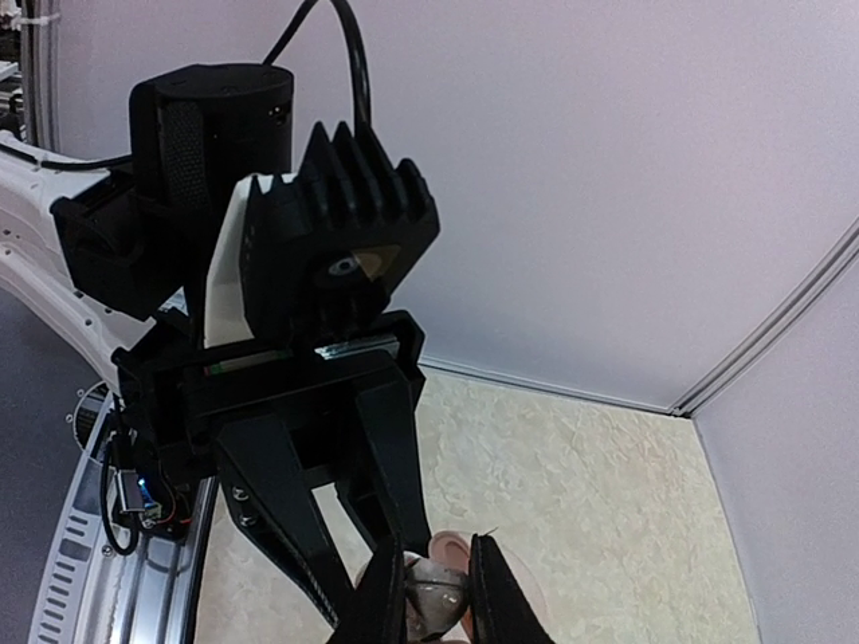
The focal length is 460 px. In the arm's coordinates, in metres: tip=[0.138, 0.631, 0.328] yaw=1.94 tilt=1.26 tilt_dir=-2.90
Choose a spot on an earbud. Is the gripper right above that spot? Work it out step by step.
Earbud: pixel (439, 585)
Going straight down, the gripper lands at: (437, 556)
Error right in the picture ≈ -0.002 m
Error up in the picture ≈ -0.009 m
Picture right, in the arm's axes = (cos(yaw), sin(yaw)) = (cos(1.94), sin(1.94)) = (-0.361, 0.933)
Picture up, in the arm's axes = (-sin(yaw), cos(yaw)) = (-0.933, -0.361)
Move = error right × picture right + error up × picture up = -0.002 × (-0.361, 0.933) + (-0.009) × (-0.933, -0.361) = (0.009, 0.001) m
Goal = tip + move = (0.138, 0.631) + (0.009, 0.001) = (0.147, 0.632) m
Distance to move = √(0.009² + 0.001²) = 0.009 m
Lined up (within 0.02 m)? 0.009 < 0.02, so yes
